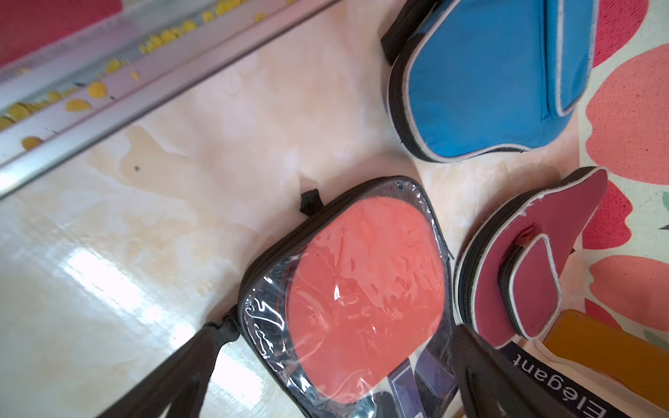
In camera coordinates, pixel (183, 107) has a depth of 132 millimetres.
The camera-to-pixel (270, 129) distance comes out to 155 millimetres.
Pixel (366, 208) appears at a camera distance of 179 millimetres.
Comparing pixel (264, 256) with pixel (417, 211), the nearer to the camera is pixel (264, 256).
